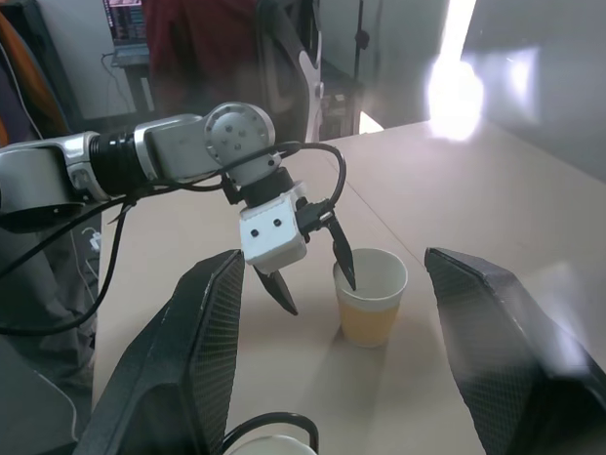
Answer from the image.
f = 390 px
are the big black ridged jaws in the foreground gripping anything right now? No, they're open with nothing gripped between them.
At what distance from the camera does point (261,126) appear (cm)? 31.0
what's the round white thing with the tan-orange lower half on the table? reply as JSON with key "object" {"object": "cup"}
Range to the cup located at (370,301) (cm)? 34.4
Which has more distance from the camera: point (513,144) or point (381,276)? point (513,144)
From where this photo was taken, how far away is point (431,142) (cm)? 77.9
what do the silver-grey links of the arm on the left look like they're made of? They look like they're made of metal.
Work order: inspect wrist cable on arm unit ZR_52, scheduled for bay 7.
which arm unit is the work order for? The work order is for arm unit ZR_52.
